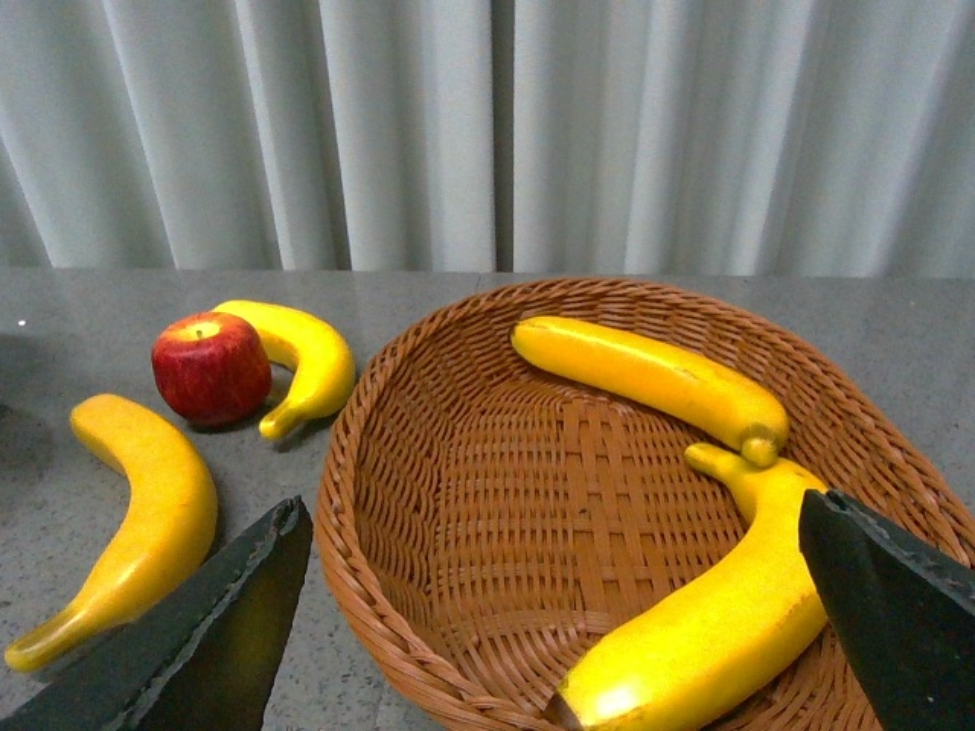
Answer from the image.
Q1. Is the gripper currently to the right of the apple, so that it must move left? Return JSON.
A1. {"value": true}

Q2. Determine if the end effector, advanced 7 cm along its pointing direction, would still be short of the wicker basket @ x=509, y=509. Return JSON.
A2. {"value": true}

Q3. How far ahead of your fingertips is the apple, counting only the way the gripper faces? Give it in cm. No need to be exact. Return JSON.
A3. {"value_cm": 24}

